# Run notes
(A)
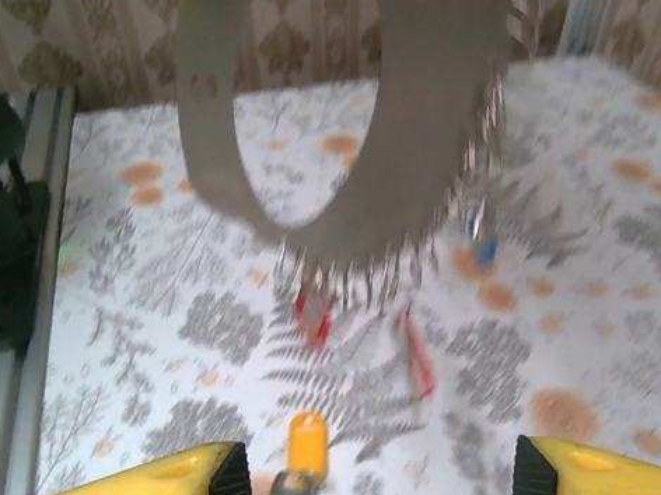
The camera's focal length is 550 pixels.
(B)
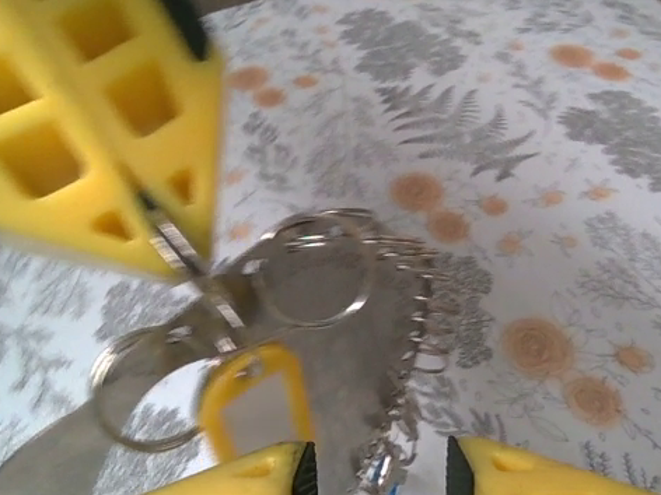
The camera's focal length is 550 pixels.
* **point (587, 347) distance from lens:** 306 millimeters
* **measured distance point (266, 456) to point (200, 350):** 28 millimeters
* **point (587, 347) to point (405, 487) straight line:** 133 millimeters
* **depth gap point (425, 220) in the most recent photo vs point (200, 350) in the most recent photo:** 279 millimeters
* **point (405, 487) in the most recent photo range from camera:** 267 millimeters
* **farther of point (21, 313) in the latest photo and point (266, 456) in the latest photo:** Point (21, 313) in the latest photo
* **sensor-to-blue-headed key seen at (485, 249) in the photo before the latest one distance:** 454 millimeters
